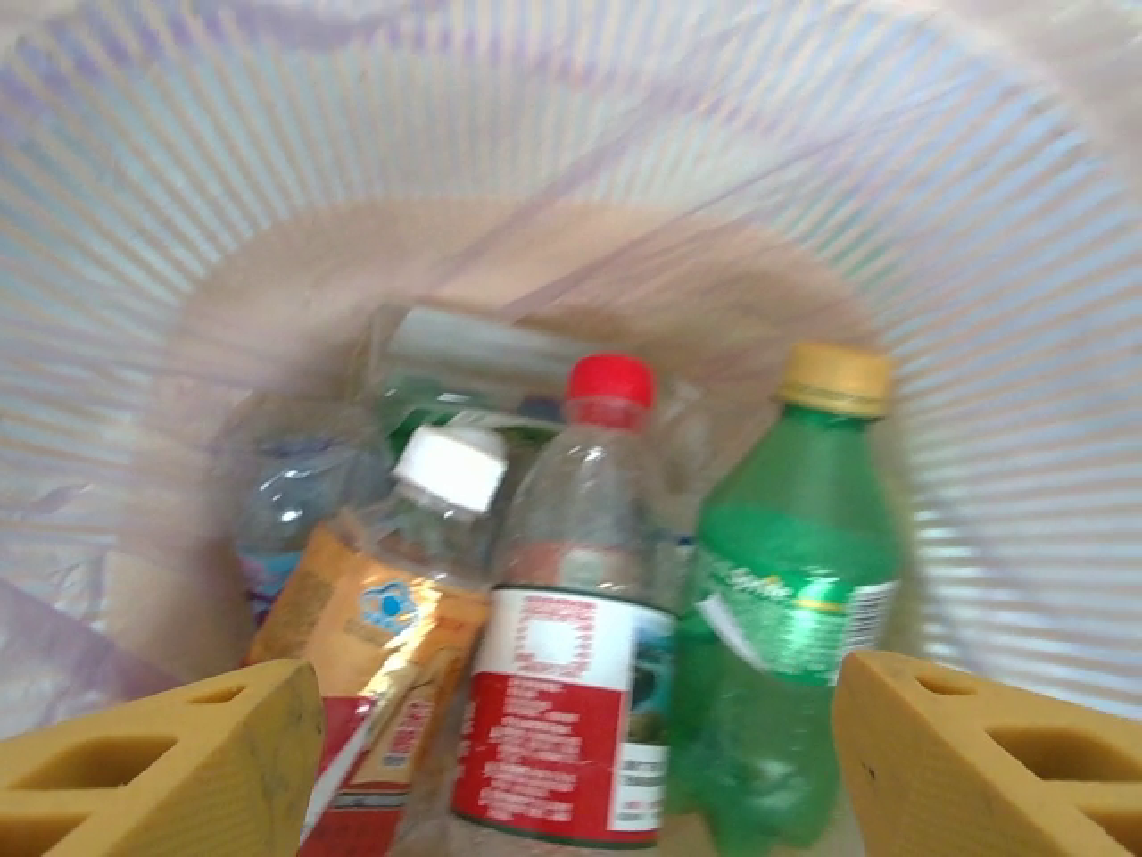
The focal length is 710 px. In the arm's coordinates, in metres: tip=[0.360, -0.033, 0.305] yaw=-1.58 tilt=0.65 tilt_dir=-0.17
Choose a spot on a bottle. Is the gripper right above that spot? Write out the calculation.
Bottle: pixel (791, 584)
Where the gripper would land: (530, 624)
Offset right in the image ≈ 0.072 m
Offset up in the image ≈ 0.011 m
Image right, in the arm's axes = (cos(yaw), sin(yaw)) = (cos(-1.58), sin(-1.58)) = (-0.009, -1.000)
Image up, in the arm's axes = (-sin(yaw), cos(yaw)) = (1.000, -0.009)
Move = offset right · image right + offset up · image up = 0.072 · (-0.009, -1.000) + 0.011 · (1.000, -0.009) = (0.010, -0.072) m
New position = tip + move = (0.360, -0.033) + (0.010, -0.072) = (0.370, -0.105) m
Distance to move = √(0.010² + (-0.072)²) = 0.073 m
Lined up (within 0.02 m)? 0.073 ≥ 0.02, so no
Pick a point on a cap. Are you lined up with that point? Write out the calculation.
Cap: pixel (839, 379)
Where the gripper would land: (530, 624)
Offset right in the image ≈ 0.088 m
Offset up in the image ≈ 0.070 m
Image right, in the arm's axes = (cos(yaw), sin(yaw)) = (cos(-1.58), sin(-1.58)) = (-0.009, -1.000)
Image up, in the arm's axes = (-sin(yaw), cos(yaw)) = (1.000, -0.009)
Move = offset right · image right + offset up · image up = 0.088 · (-0.009, -1.000) + 0.070 · (1.000, -0.009) = (0.069, -0.089) m
New position = tip + move = (0.360, -0.033) + (0.069, -0.089) = (0.429, -0.122) m
Distance to move = √(0.069² + (-0.089)²) = 0.113 m
Lined up (within 0.02 m)? 0.113 ≥ 0.02, so no
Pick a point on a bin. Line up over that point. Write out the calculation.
Bin: pixel (696, 183)
Where the gripper would land: (530, 624)
Offset right in the image ≈ 0.045 m
Offset up in the image ≈ 0.122 m
Image right, in the arm's axes = (cos(yaw), sin(yaw)) = (cos(-1.58), sin(-1.58)) = (-0.009, -1.000)
Image up, in the arm's axes = (-sin(yaw), cos(yaw)) = (1.000, -0.009)
Move = offset right · image right + offset up · image up = 0.045 · (-0.009, -1.000) + 0.122 · (1.000, -0.009) = (0.122, -0.046) m
New position = tip + move = (0.360, -0.033) + (0.122, -0.046) = (0.482, -0.079) m
Distance to move = √(0.122² + (-0.046)²) = 0.130 m
Lined up before the move (within 0.02 m)? 0.130 ≥ 0.02, so no
